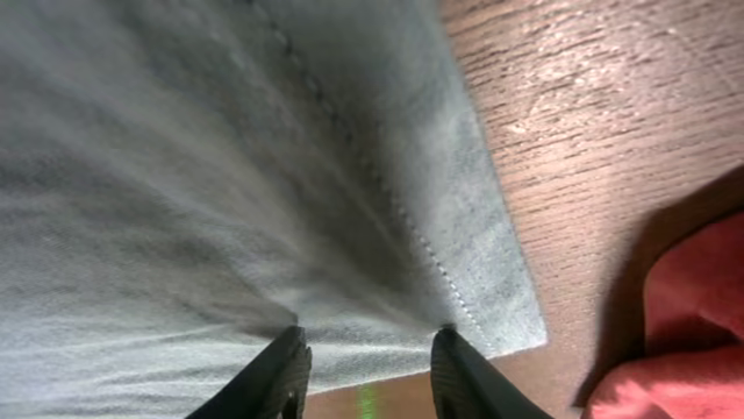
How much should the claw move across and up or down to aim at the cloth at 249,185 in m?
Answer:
left 0.020 meters, then up 0.048 meters
